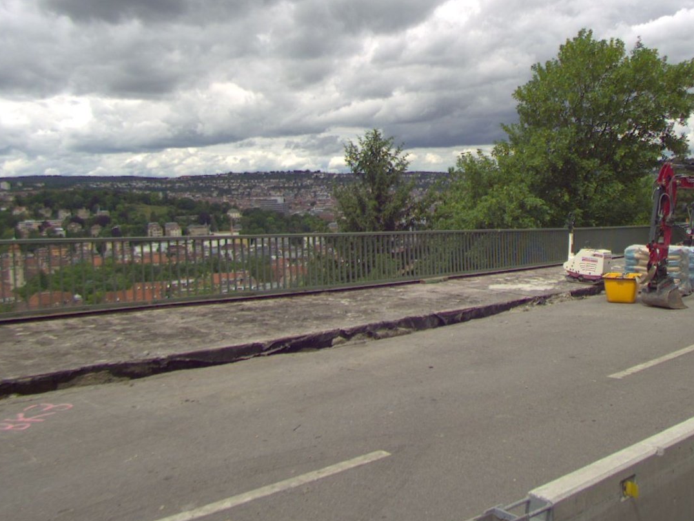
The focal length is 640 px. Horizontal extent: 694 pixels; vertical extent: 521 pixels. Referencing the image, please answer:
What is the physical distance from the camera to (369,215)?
29.2 m

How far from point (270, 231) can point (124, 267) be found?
8.18 ft

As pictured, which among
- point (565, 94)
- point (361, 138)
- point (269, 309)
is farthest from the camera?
point (361, 138)

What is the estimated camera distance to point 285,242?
11463mm

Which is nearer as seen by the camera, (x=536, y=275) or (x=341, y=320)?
(x=341, y=320)

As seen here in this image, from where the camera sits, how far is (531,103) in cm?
2706

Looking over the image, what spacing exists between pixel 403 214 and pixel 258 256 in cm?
2120

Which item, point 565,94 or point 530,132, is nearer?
point 565,94

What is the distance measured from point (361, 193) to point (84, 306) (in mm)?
21160

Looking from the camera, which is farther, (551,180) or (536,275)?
(551,180)

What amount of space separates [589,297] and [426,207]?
2023 cm

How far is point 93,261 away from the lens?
9408mm

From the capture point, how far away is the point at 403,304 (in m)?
10.7

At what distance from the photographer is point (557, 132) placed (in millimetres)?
23735

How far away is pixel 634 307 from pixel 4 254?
9658mm

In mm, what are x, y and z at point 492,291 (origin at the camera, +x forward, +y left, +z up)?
(12309, -2847, -565)

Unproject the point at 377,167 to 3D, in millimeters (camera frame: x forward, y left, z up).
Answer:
(29890, -1472, 4203)

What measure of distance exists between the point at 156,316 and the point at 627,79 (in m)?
23.1

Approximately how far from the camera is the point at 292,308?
1008cm

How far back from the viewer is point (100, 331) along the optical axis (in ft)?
27.3

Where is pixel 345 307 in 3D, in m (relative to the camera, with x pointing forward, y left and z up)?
(10.25, 0.00, -0.70)

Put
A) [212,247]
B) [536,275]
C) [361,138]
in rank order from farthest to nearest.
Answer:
[361,138] > [536,275] > [212,247]

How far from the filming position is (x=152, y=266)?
32.2ft
